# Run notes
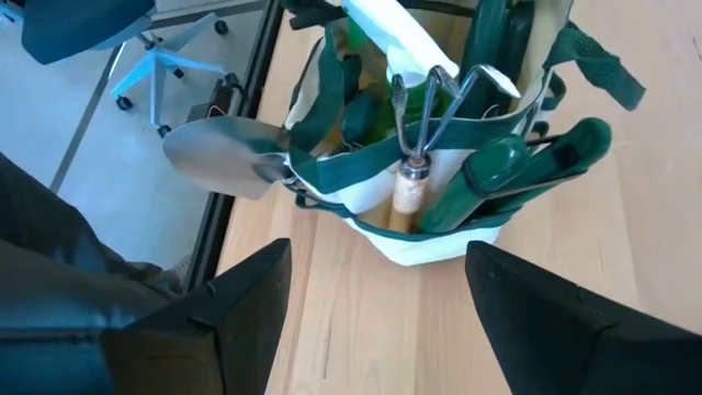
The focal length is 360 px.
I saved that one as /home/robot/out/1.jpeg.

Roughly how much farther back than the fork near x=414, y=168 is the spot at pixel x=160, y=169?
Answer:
140.2 cm.
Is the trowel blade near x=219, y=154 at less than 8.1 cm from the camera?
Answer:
No.
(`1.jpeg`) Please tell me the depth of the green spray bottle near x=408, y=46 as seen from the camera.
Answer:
17.6 cm.
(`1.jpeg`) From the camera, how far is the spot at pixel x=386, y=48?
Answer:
19.1 cm.
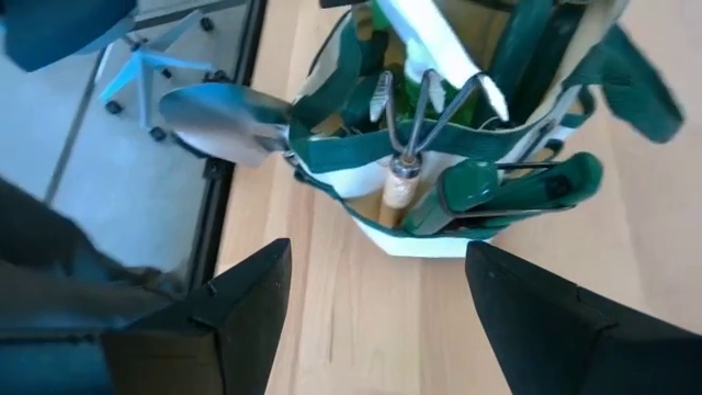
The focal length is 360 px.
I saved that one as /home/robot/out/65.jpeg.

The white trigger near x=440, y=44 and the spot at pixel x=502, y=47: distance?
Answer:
4.0 cm.
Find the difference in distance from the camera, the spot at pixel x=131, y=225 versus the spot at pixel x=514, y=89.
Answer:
132.1 cm.
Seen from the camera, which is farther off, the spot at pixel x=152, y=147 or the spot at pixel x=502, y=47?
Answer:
The spot at pixel x=152, y=147.
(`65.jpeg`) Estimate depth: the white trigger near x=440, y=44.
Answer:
16.3 cm.
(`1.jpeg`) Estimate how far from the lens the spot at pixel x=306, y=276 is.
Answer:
30.0 cm.
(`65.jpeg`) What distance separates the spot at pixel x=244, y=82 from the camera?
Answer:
40.1 cm.
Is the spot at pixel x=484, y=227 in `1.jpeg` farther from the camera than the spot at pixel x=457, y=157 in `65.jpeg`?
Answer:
Yes.
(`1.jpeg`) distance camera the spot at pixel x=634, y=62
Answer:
29.0 cm.
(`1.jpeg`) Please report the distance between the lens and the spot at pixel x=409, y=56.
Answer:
18.1 cm.
